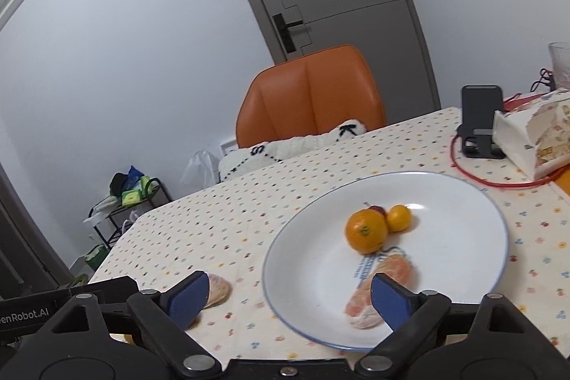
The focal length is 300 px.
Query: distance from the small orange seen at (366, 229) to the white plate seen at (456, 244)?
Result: About 8.3 centimetres.
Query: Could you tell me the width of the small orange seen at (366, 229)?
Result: About 3.8 centimetres.
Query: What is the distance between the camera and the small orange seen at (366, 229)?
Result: The small orange seen at (366, 229) sits about 25.9 centimetres away.
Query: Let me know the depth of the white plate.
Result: That's 23.1 centimetres.
